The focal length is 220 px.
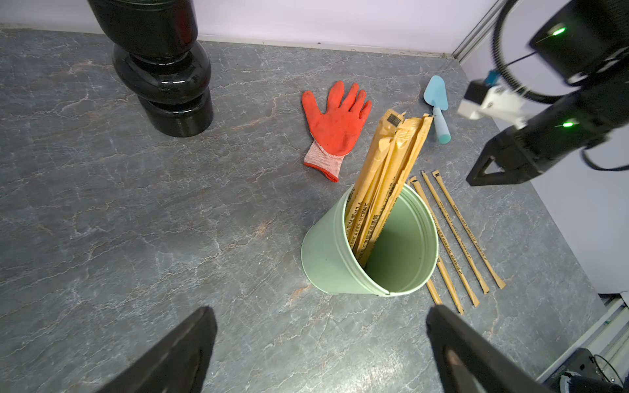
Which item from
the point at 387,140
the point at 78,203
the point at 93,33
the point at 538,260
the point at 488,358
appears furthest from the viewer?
the point at 538,260

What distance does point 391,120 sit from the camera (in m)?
0.176

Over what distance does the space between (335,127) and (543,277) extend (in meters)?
0.519

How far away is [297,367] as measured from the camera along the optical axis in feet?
0.907

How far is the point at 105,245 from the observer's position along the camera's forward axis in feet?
0.866

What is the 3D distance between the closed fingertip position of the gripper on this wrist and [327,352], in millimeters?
246

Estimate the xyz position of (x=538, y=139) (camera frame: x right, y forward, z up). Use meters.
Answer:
(0.253, 0.252, 0.058)

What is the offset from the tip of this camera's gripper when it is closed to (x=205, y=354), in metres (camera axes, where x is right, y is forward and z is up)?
(-0.045, -0.007, -0.010)

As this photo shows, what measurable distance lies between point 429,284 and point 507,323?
168 mm

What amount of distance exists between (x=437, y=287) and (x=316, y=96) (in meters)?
0.402

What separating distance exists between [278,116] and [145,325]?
339mm

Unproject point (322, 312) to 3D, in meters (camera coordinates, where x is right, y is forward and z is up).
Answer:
(0.007, 0.308, -0.156)

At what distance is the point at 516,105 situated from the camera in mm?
270

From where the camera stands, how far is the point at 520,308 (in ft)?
1.351

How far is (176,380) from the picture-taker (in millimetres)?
75

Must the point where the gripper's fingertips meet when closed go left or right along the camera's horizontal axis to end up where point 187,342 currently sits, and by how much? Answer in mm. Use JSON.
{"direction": "left", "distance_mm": 45}

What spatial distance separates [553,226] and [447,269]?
0.367m

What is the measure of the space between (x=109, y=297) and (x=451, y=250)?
511 mm

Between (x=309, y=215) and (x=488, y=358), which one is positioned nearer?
(x=488, y=358)

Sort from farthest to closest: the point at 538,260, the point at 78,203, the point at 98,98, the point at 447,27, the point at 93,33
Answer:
the point at 447,27 > the point at 538,260 > the point at 93,33 > the point at 98,98 > the point at 78,203

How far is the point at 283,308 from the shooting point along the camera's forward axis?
0.969 ft

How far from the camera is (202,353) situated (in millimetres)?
87

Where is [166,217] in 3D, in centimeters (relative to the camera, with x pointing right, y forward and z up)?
(-20.1, 29.4, -3.0)

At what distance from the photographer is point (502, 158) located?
283mm

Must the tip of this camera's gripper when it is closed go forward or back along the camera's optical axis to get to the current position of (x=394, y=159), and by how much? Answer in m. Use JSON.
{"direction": "forward", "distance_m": 0.080}

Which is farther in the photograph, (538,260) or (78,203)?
(538,260)
